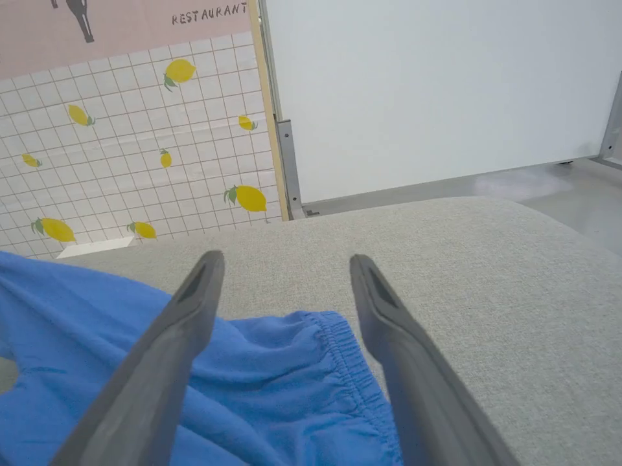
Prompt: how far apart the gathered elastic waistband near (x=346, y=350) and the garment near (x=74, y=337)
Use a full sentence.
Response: Between the gathered elastic waistband near (x=346, y=350) and the garment near (x=74, y=337), the distance is 7.1 inches.

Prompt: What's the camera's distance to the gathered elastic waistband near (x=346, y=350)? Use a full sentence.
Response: Looking through the camera, the gathered elastic waistband near (x=346, y=350) is about 8.4 inches away.

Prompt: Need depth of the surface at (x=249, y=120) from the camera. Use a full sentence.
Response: The surface at (x=249, y=120) lies at roughly 31.5 inches from the camera.

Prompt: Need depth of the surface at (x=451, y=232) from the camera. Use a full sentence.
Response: The distance from the camera to the surface at (x=451, y=232) is 14.2 inches.

